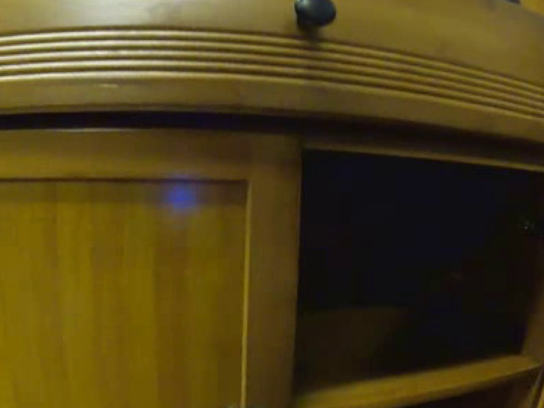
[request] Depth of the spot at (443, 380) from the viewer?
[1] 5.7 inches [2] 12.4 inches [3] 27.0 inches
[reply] 2
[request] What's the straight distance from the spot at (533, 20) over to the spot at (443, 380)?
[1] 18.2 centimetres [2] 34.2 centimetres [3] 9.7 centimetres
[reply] 2
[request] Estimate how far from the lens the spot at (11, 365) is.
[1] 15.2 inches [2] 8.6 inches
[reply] 2
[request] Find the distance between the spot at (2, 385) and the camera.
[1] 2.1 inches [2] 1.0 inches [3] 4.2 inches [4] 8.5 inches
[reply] 4
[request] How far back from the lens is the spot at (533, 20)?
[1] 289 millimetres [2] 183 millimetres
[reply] 1
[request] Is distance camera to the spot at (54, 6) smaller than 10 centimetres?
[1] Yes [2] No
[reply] 2
